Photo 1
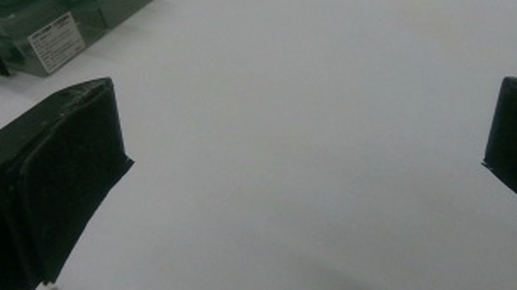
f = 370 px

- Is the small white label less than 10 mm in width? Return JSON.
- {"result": false}
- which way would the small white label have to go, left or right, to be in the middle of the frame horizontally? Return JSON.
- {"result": "right"}
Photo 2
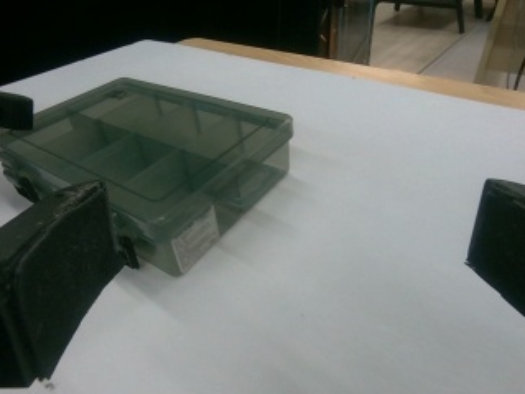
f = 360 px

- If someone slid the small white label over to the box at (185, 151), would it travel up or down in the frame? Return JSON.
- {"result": "up"}
